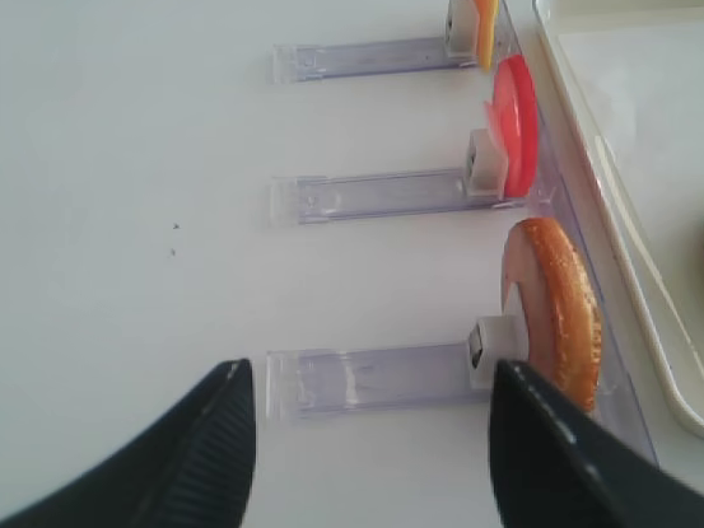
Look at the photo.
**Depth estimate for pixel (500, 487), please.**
11.1 centimetres

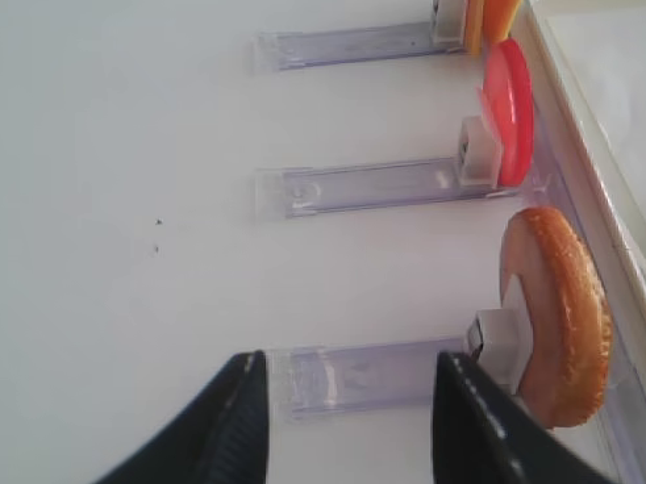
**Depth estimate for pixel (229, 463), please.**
8.8 centimetres

